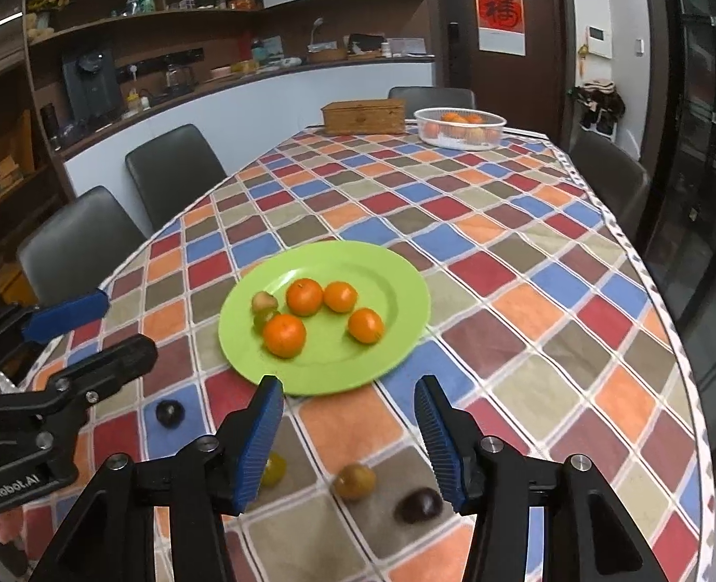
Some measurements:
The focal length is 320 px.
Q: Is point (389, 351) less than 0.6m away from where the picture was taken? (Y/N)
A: Y
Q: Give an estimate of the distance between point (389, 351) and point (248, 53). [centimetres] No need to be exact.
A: 249cm
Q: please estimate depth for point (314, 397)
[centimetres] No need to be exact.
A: 26cm
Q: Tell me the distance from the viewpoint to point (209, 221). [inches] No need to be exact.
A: 22in
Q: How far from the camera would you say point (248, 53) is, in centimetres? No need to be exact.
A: 178cm
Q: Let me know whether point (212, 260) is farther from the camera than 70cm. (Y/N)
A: N
